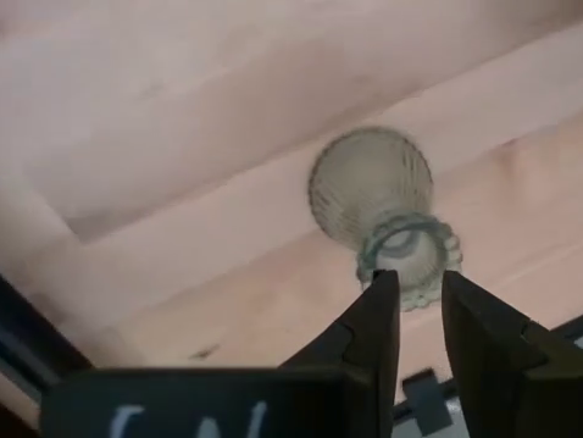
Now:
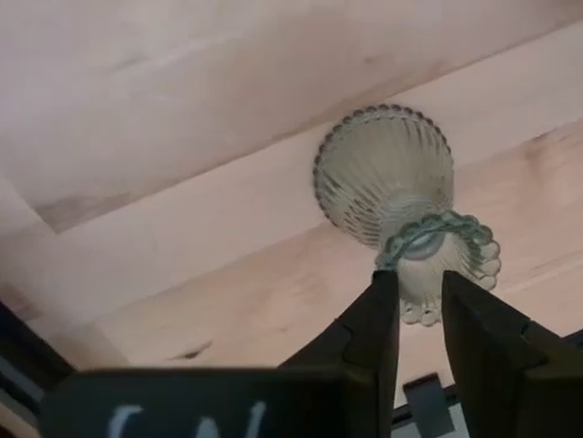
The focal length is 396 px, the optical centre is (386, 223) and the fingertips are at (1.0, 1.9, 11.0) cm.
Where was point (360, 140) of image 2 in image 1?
[347, 159]
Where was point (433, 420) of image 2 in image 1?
[431, 415]
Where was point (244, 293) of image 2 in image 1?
[249, 296]
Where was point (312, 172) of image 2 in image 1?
[307, 192]
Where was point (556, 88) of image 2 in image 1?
[520, 99]
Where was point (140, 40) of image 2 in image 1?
[160, 74]
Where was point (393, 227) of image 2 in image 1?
[368, 228]
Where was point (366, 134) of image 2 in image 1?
[352, 153]
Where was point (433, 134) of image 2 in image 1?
[410, 150]
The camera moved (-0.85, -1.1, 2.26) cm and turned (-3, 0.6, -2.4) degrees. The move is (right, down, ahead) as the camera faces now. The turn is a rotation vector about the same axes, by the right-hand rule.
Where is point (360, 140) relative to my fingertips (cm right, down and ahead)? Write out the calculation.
Same point in image 1: (347, 159)
Lens distortion: small
Without the rotation = (347, 159) rotated by (3, -0.6, 2.4) degrees = (346, 136)
Parallax in x = 346 − 360 = -14 px
Pixels from centre = 346 − 386 = -40 px
Depth = (focal length × move right − pixels from centre × move ahead) / parallax = (396 × (-0.85) − (-40) × 2.26) / (-14) = (-336.6 − (-90.4)) / (-14) = -246.2 / (-14) = 17.6 cm
Right of the camera = (x − centre x) × depth / focal length = (360 − 386) × 17.6 / 396 = -1.2 cm
Down from the camera = (y − centre y) × depth / focal length = (140 − 223) × 17.6 / 396 = -3.7 cm
From the fingertips = (right, down, depth) − fingertips = (-1.2, -3.7, 17.6) − (1.0, 1.9, 11.0) = (-2.2, -5.6, 6.6) cm
Between the fingers? no
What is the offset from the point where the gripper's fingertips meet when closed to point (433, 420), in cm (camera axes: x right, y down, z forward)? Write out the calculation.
Same point in image 1: (431, 415)
Lens distortion: small
Without the rotation = (431, 415) rotated by (3, -0.6, 2.4) degrees = (418, 391)
Parallax in y = 391 − 420 = -29 px
Pixels from centre = 391 − 223 = 168 px
Depth = (focal length × move down − pixels from centre × move ahead) / parallax = (396 × (-1.1) − 168 × 2.26) / (-29) = (-435.6 − 379.68) / (-29) = -815.28 / (-29) = 28.1 cm
Right of the camera = (x − centre x) × depth / focal length = (433 − 386) × 28.1 / 396 = 3.3 cm
Down from the camera = (y − centre y) × depth / focal length = (420 − 223) × 28.1 / 396 = 14.0 cm
From the fingertips = (right, down, depth) − fingertips = (3.3, 14.0, 28.1) − (1.0, 1.9, 11.0) = (2.3, 12.1, 17.1) cm
Between the fingers? no
